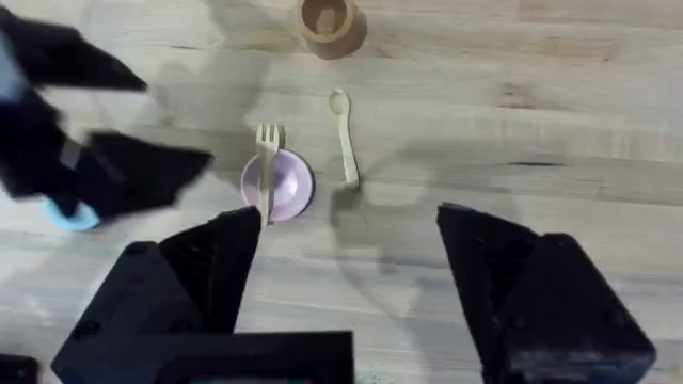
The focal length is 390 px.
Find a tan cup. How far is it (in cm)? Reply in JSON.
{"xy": [324, 25], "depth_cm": 41.2}
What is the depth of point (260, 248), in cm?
44.4
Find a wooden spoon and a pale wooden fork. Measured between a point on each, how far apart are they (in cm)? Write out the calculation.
Wooden spoon: at (344, 136), depth ≈ 42.8 cm
Pale wooden fork: at (265, 170), depth ≈ 42.4 cm
Offset in the image plane ≈ 9.4 cm
Depth offset = 42.8 - 42.4 = 0.4 cm
Total distance = sqrt(offset in the image plane^2 + depth offset^2) = sqrt(9.4^2 + 0.4^2) = 9.4 cm
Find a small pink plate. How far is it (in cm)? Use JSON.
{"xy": [288, 184], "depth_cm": 43.3}
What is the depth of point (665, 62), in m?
0.403
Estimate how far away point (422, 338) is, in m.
0.434
